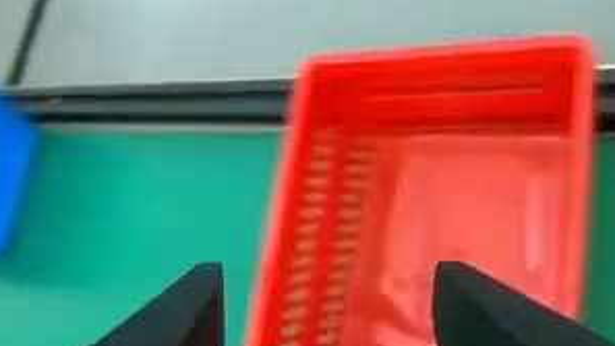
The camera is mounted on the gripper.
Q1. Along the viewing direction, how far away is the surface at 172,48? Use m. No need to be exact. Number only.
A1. 1.66

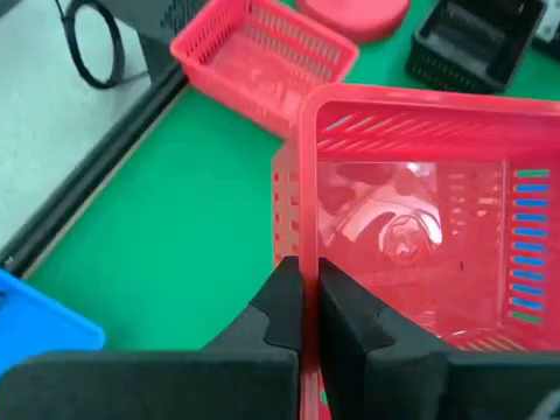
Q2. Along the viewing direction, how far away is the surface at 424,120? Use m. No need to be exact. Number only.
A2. 0.13

